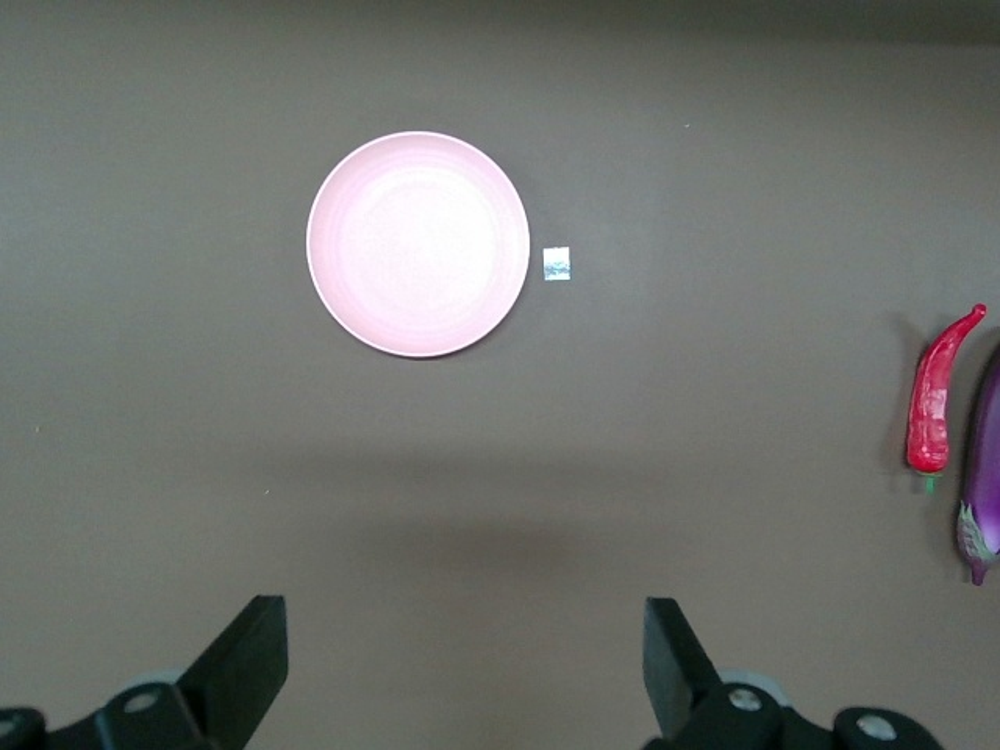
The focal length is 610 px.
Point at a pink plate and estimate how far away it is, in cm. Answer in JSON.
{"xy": [417, 241], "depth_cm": 55.5}
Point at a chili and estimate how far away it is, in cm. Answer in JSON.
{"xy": [936, 414], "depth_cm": 55.9}
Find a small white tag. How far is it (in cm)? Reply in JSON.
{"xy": [558, 266], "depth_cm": 56.3}
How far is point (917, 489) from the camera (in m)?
0.582
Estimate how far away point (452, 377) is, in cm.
56.8
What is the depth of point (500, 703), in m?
0.590
